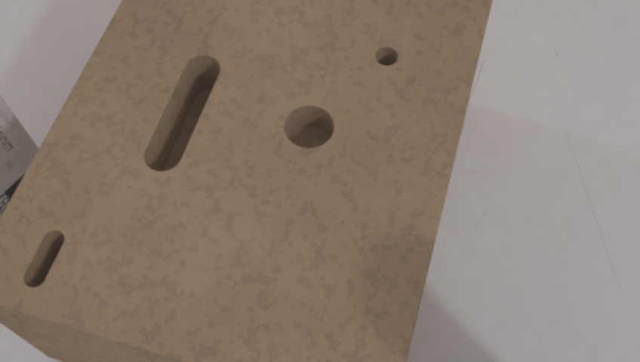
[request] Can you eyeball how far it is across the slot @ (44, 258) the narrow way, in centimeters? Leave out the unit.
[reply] 0.6
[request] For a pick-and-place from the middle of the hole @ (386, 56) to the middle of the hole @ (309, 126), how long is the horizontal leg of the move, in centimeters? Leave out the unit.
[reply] 3.8
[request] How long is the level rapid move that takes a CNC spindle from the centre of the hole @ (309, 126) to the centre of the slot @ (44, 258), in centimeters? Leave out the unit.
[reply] 8.9
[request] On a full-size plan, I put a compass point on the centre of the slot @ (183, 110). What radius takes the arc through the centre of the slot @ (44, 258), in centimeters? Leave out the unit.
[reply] 6.2
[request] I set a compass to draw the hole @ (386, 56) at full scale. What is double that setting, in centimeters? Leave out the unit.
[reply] 0.8
